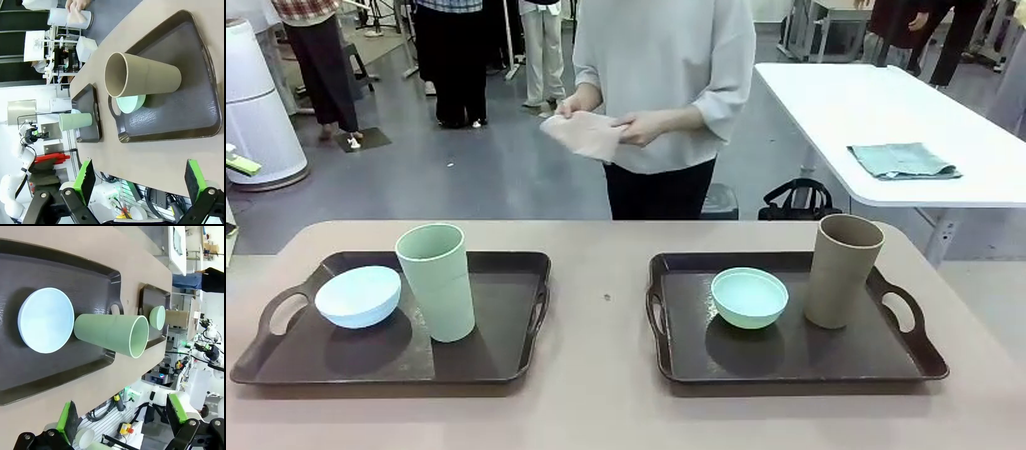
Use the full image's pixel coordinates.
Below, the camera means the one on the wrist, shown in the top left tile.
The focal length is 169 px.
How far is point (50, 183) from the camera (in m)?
3.42
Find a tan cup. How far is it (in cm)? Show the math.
Position in the image: (142, 77)
Edges: (143, 57), (143, 94)
Apparent size = 94 - 57 = 37 px
Actual size ≈ 7.1 cm
Distance from the camera = focal length * actual size / apparent size = 169 * 7.1 / 37 = 32.4 cm
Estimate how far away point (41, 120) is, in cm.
388.1
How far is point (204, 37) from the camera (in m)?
0.32
